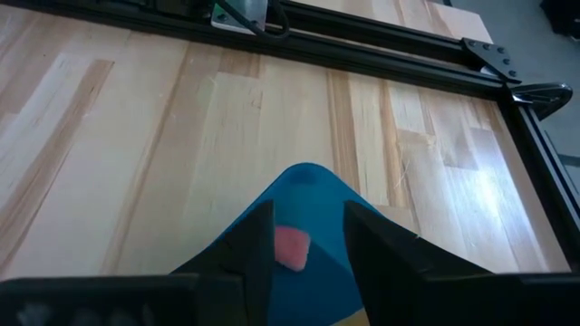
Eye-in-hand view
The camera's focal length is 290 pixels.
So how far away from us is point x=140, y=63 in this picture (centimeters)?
25.9
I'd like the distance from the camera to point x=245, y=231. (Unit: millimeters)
77
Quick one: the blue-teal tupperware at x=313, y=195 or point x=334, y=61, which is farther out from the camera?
point x=334, y=61
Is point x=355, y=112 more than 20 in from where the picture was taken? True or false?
False.
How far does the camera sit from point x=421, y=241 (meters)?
0.073
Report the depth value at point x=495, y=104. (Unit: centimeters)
33.5
